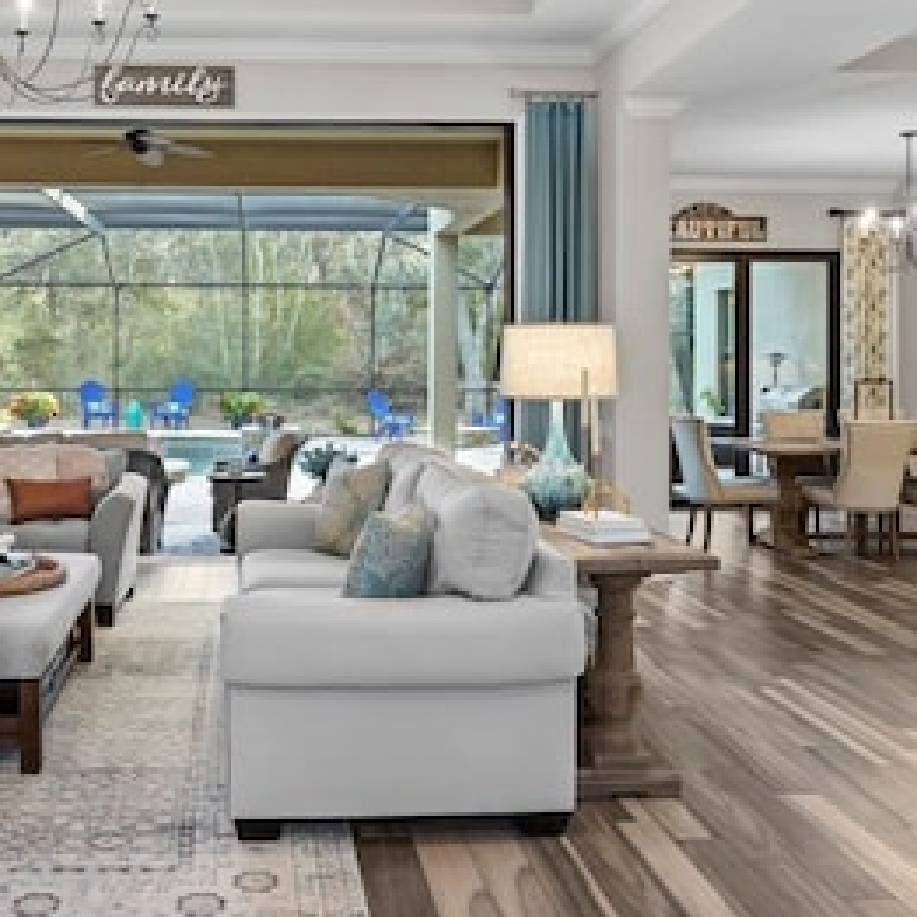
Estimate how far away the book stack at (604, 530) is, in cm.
393.8
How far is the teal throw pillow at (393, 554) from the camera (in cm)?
355.3
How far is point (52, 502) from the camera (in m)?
6.055
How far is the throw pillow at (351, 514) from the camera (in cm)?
501.4
